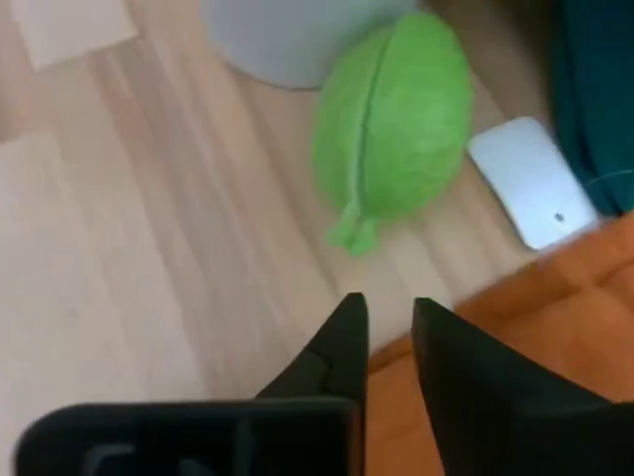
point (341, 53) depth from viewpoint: 0.156 meters
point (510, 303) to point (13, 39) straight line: 0.225 meters
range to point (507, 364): 0.068 meters
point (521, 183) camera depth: 0.164 meters
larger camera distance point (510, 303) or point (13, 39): Point (13, 39)
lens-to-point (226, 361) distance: 0.147 meters
